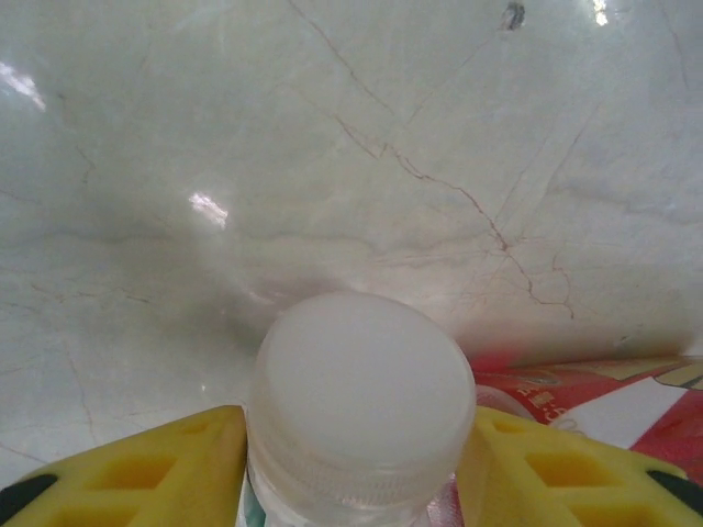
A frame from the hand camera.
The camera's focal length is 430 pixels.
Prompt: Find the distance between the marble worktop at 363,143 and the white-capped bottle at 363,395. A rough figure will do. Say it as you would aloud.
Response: Forty-five millimetres.

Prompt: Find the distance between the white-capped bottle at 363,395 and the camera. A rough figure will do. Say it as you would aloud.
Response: Seventy millimetres.

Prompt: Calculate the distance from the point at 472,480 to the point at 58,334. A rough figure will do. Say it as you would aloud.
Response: Eighty-seven millimetres.

